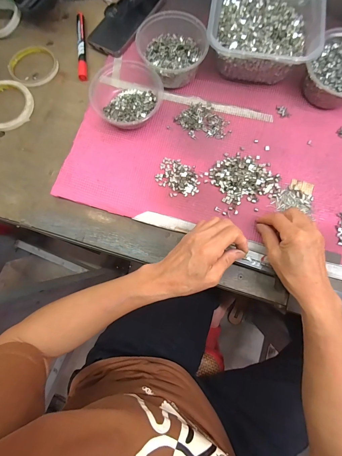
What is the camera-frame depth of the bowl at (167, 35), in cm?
41.9
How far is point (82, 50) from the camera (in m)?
0.46
